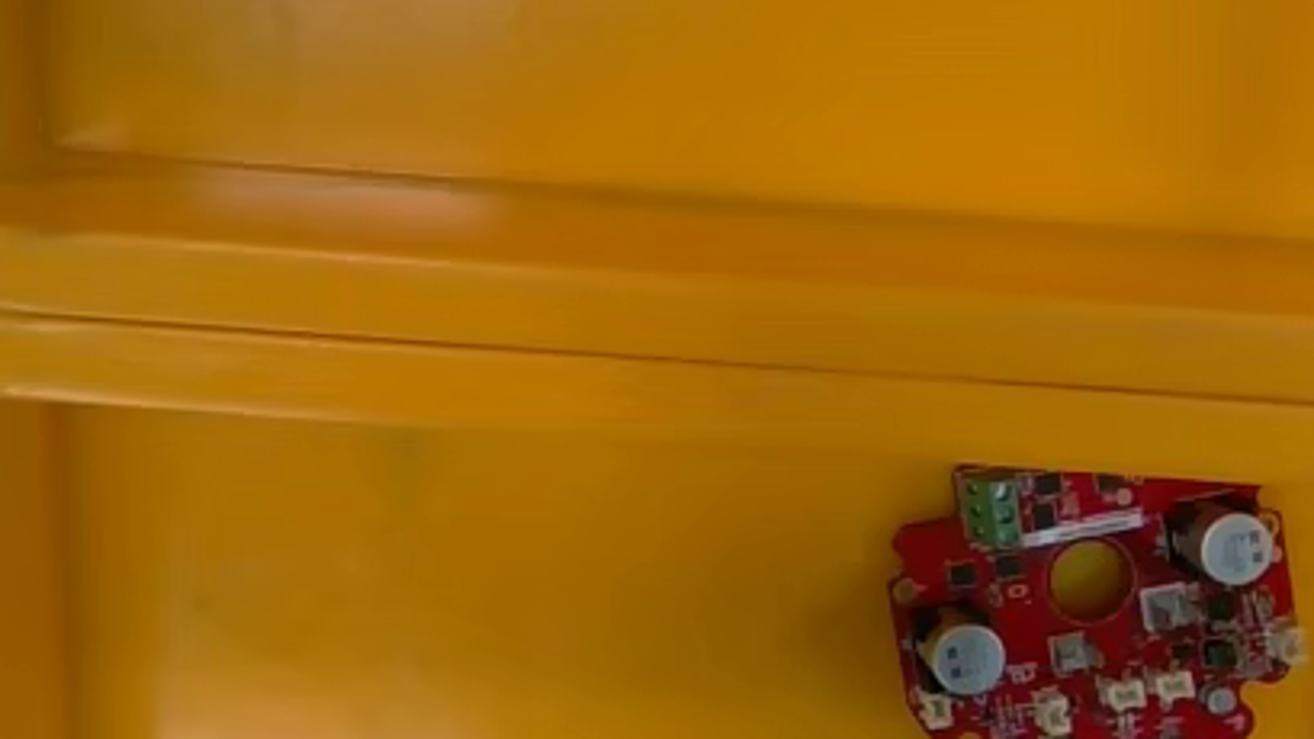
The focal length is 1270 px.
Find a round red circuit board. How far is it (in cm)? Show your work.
Position in the image: (1097, 631)
Edges: (898, 632), (1299, 653)
Span in pixels = sqrt((1299 - 898)**2 + (653 - 632)**2) = 402 px
True span ~ 9.1 cm
Distance from the camera = focal length * true span / span in pixels = 1270 * 9.1 / 402 = 28.7 cm
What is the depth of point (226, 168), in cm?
27.3
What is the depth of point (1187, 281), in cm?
23.7
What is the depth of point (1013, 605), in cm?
29.0
